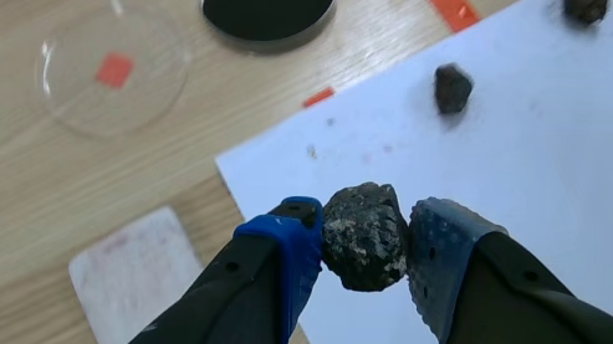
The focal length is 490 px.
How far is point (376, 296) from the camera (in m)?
0.25
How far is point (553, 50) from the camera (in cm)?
28.3
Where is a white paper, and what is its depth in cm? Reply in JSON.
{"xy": [556, 170], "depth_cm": 26.4}
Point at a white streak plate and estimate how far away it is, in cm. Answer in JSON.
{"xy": [141, 273], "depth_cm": 24.6}
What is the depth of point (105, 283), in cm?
24.5
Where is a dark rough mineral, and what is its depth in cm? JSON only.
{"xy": [364, 234], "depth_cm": 12.8}
